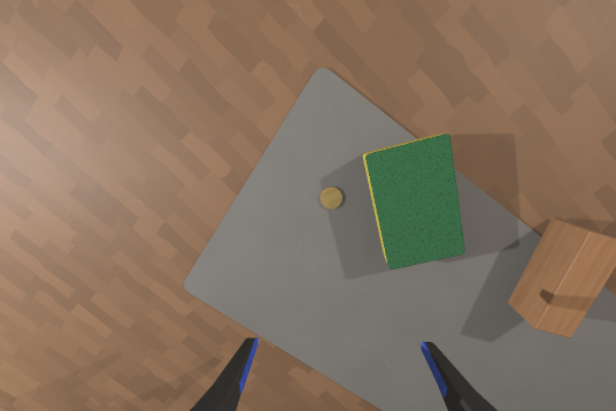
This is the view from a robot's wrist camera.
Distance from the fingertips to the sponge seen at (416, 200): 126 millimeters.
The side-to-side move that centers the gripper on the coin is 2 millimeters left.
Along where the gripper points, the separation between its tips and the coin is 128 millimeters.
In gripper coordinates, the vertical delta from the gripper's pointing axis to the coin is 52 millimeters up.
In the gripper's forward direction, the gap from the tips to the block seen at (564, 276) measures 81 millimeters.
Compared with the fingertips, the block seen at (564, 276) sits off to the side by 178 millimeters right.
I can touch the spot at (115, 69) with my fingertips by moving 176 millimeters left, 154 millimeters up and 138 millimeters forward.
